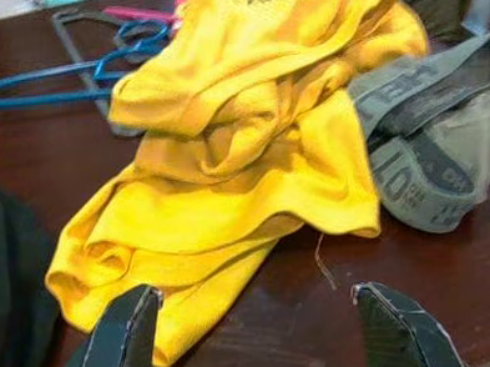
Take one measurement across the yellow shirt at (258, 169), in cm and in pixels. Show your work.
Real size ≈ 18.8 cm
Opposite edges: (111, 116), (377, 213)
Apparent size = sqrt((377 - 111)^2 + (213 - 116)^2) = 283 px
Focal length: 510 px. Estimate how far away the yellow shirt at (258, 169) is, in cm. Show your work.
Distance = focal length * real size / apparent size = 510 * 18.8 / 283 = 33.9 cm
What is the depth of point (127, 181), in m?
0.38
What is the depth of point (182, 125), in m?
0.35
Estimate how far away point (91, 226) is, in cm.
34.6
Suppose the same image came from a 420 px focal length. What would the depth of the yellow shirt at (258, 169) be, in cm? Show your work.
Distance = focal length * real size / apparent size = 420 * 18.8 / 283 = 27.9 cm
